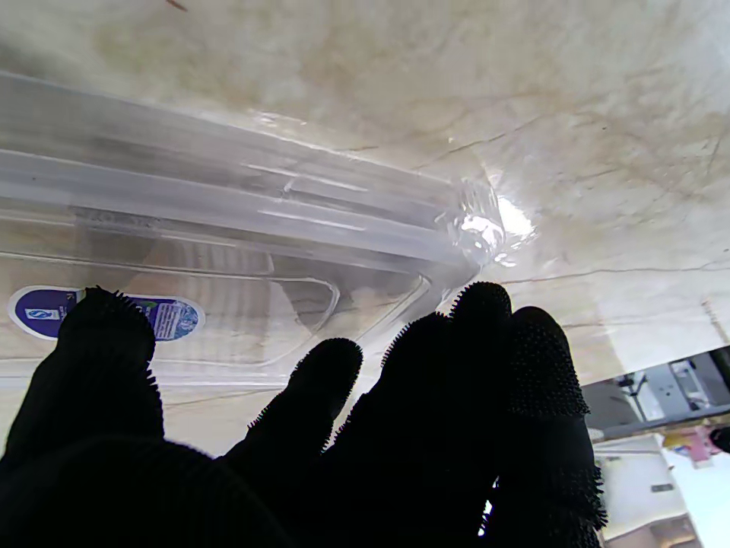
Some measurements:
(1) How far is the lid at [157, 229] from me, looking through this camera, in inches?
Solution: Approximately 4.2 in
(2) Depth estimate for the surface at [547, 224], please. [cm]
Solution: Approximately 14.0 cm
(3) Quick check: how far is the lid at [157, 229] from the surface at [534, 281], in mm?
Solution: Approximately 143 mm
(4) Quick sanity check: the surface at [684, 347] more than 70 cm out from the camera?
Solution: No
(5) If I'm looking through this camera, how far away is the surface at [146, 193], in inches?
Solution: Approximately 3.8 in
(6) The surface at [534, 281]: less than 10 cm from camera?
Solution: No
